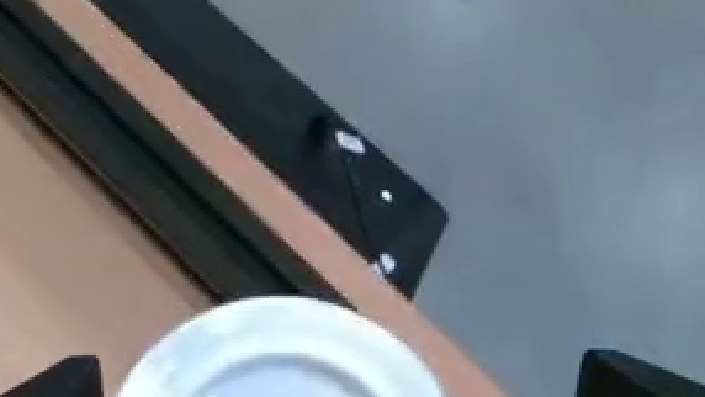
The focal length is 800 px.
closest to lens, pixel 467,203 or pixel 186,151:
pixel 186,151
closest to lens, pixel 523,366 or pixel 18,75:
pixel 18,75
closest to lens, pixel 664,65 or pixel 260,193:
pixel 260,193
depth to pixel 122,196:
209 mm
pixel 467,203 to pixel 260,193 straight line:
850 mm
